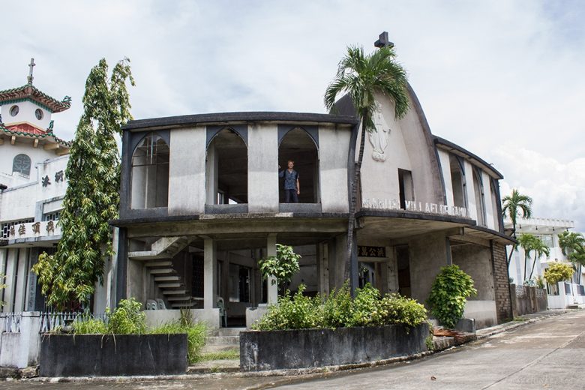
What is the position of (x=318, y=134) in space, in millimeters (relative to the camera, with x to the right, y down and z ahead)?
(805, -1879, 16359)

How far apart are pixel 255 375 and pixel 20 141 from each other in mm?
25225

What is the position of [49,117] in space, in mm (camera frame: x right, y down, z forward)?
(-14847, -4735, 32062)

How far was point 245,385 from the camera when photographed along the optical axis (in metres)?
9.80

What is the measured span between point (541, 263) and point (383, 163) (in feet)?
134

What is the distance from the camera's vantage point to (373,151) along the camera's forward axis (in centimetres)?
1819

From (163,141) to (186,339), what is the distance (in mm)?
8563

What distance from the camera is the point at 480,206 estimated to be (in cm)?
2227

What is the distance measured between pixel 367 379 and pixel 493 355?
13.2ft

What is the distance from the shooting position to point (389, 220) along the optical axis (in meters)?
16.2

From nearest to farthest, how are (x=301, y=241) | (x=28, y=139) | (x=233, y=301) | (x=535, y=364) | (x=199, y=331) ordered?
1. (x=535, y=364)
2. (x=199, y=331)
3. (x=301, y=241)
4. (x=233, y=301)
5. (x=28, y=139)

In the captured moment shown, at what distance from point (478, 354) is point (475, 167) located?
11660mm

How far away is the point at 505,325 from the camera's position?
812 inches

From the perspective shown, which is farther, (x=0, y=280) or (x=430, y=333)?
(x=0, y=280)

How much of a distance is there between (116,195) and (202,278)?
6068 mm

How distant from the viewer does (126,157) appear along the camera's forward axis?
16.5m

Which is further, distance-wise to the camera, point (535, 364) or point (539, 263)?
point (539, 263)

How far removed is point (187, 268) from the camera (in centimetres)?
2080

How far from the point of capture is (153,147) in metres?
18.2

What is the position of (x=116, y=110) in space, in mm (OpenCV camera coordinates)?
(-6232, -2990, 18625)

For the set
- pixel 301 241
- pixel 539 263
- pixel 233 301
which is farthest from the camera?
pixel 539 263

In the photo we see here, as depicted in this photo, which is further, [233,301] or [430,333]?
[233,301]

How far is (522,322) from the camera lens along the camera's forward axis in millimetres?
22141
